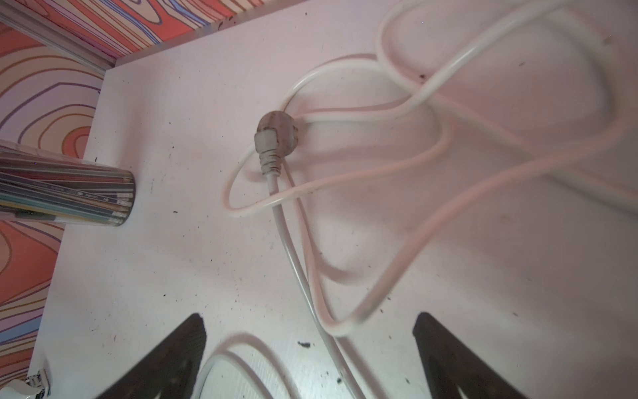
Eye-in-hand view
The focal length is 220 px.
How far is it from the fingertips to the plug at pixel column 276, row 134? [centimeters] Tell me briefly. Straight-line range from the fingertips to the plug at pixel column 276, row 134: 11.9 centimetres.
